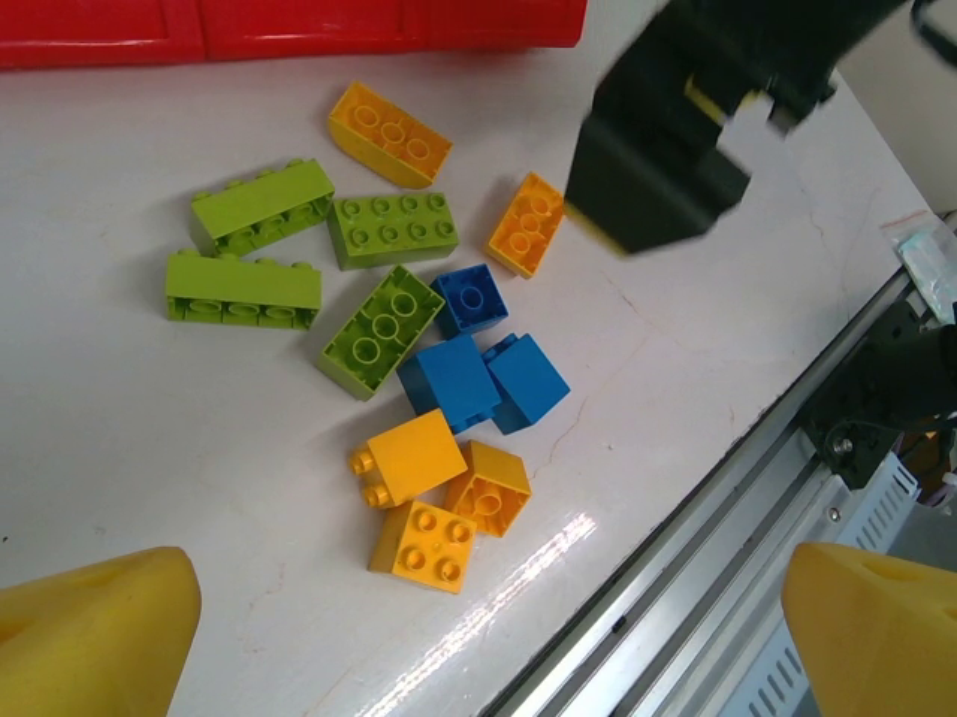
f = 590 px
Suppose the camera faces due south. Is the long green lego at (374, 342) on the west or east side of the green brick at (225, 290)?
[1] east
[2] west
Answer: 2
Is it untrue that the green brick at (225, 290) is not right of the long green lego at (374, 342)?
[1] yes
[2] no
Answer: 2
